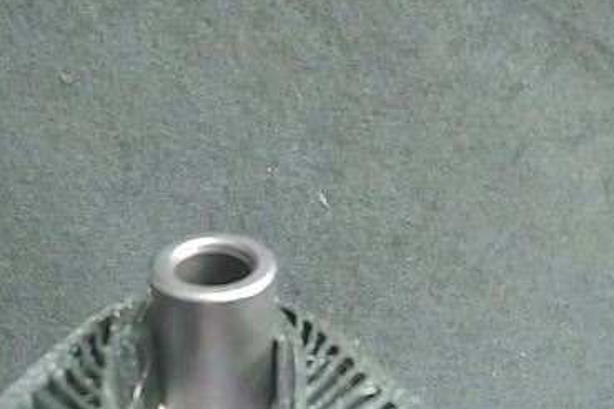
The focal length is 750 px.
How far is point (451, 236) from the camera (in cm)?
26.2
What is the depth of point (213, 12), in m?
0.244
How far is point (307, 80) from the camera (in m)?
0.251
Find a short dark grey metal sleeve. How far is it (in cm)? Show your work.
Pixel: (213, 310)
Edges: (157, 363), (273, 355)
Apparent size = sqrt((273 - 157)^2 + (363 - 355)^2) = 116 px
Actual size: about 1.9 cm
Depth = focal length * actual size / apparent size = 750 * 1.9 / 116 = 12.3 cm
